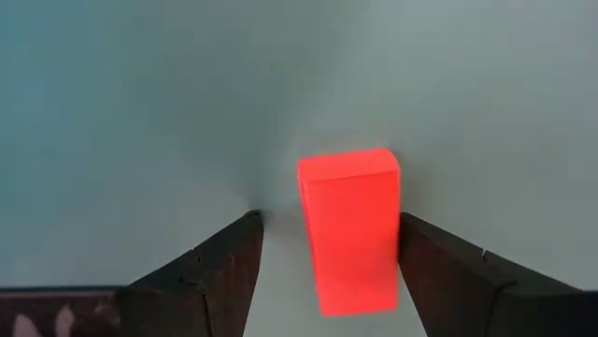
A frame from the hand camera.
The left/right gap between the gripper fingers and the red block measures 0.4 cm to the right.
